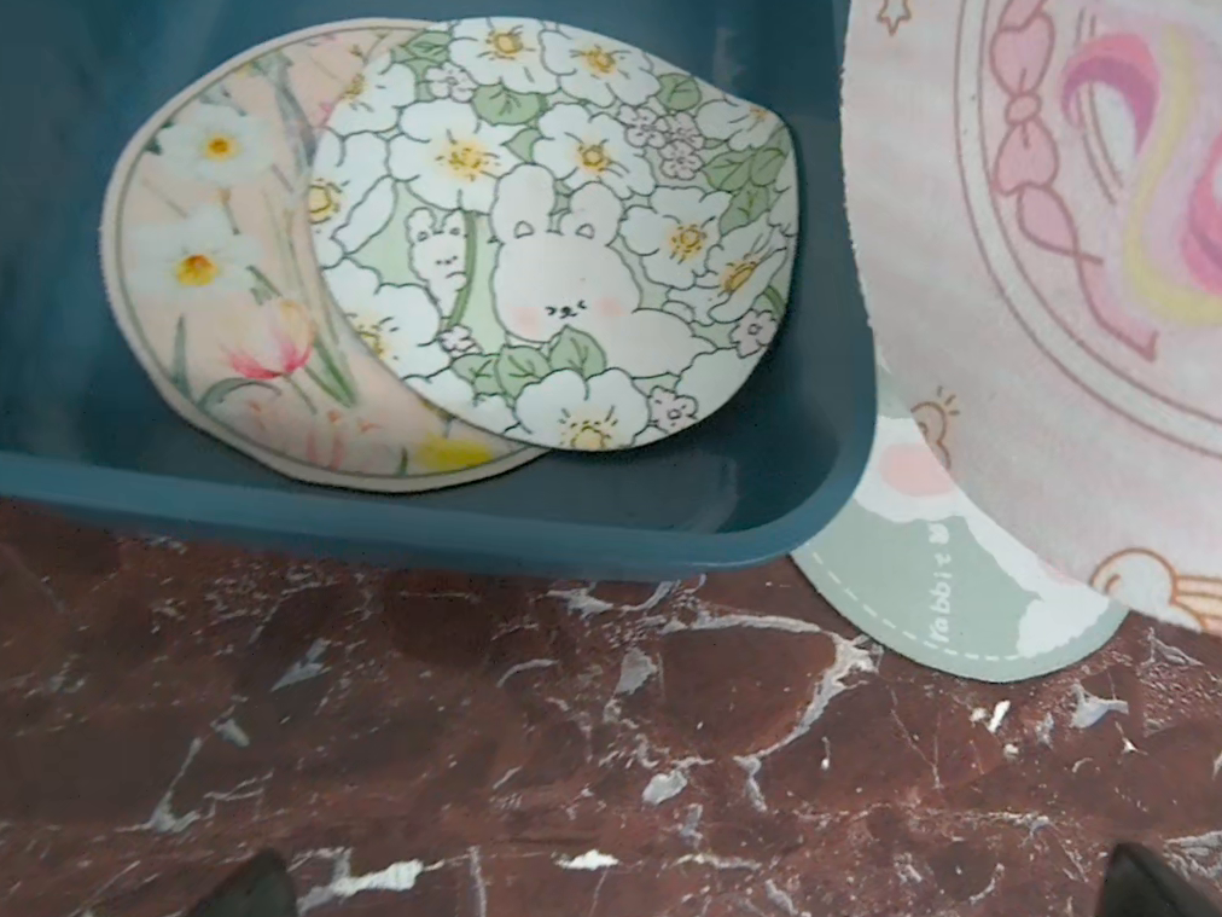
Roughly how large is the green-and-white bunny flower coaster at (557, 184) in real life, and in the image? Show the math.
True size: about 16.8 cm
Edges: (326, 129), (773, 338)
Apparent size = sqrt((773 - 326)^2 + (338 - 129)^2) = 493 px
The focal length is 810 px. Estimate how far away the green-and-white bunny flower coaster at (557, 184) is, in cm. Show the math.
Distance from the camera = focal length * true size / apparent size = 810 * 16.8 / 493 = 27.6 cm
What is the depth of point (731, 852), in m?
0.235
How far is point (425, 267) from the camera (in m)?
0.267
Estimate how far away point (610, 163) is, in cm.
30.3
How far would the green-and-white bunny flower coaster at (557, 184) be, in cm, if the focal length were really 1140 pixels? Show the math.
Distance from the camera = focal length * true size / apparent size = 1140 * 16.8 / 493 = 38.8 cm
